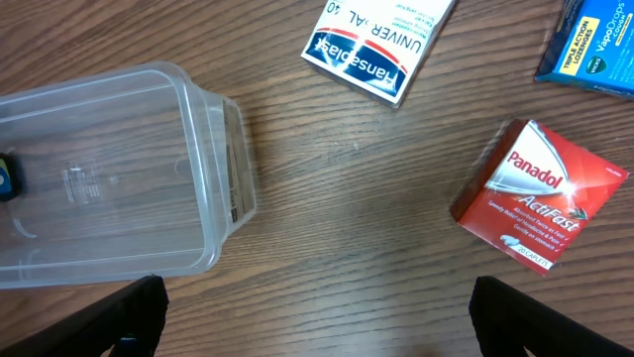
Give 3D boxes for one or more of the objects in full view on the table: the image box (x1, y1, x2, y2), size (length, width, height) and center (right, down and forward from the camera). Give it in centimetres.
- red Panadol box: [451, 121, 629, 275], [8.5, 7.3, 3.4], [15.2, 1.1, 23.4] cm

